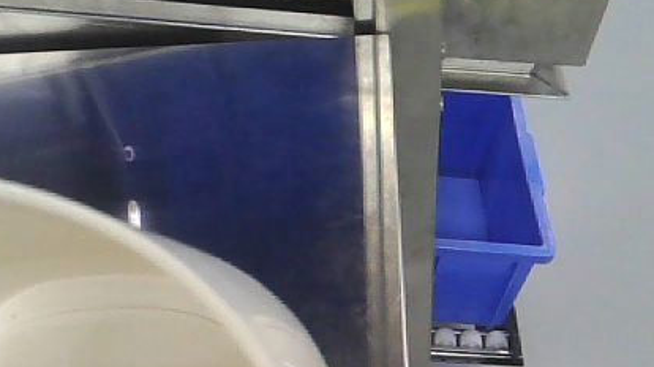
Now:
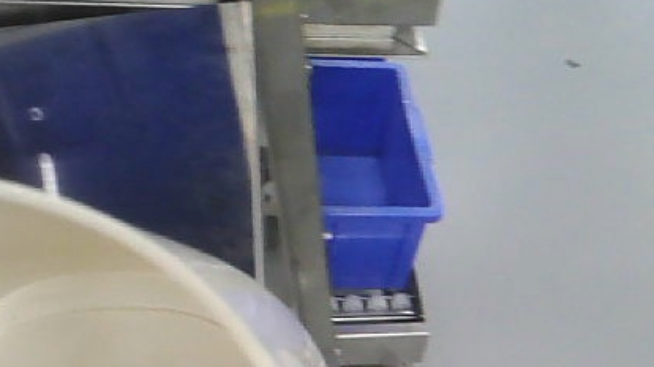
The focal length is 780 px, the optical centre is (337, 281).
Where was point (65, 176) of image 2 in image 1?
[147, 221]
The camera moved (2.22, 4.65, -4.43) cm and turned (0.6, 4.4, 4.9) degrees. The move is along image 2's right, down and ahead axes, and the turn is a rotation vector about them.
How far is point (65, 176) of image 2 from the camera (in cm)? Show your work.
In image 1: (147, 221)
Lens distortion: small
Without the rotation = (147, 221) rotated by (-0.6, -4.4, -4.9) degrees = (78, 247)
Disparity in y = 247 - 176 = 71 px
Pixels from centre = 247 - 281 = -34 px
Depth = (focal length * move down - pixels from centre * move ahead) / disparity = (780 * 4.65 - (-34) * (-4.43)) / 71 = (3627 - 150.62) / 71 = 3476.38 / 71 = 49.0 cm
